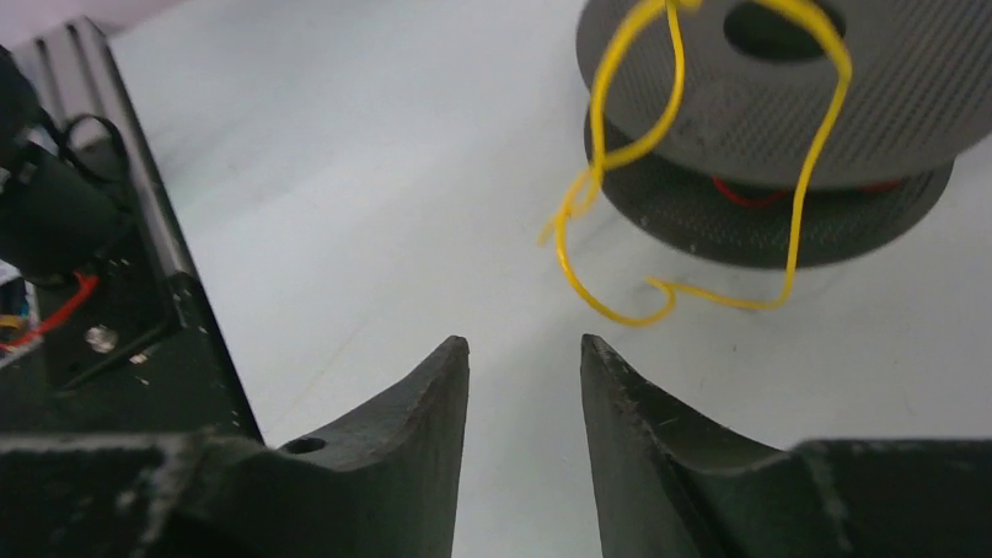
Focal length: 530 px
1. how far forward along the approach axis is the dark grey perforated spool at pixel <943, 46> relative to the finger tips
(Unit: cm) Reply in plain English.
Something like 14.4 cm.
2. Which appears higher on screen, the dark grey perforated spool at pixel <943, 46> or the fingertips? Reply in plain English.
The dark grey perforated spool at pixel <943, 46> is higher in the shot.
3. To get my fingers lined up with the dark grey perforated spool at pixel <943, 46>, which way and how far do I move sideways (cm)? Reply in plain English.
My estimate is 18.2 cm to the right.
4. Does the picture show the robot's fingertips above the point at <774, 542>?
Yes.
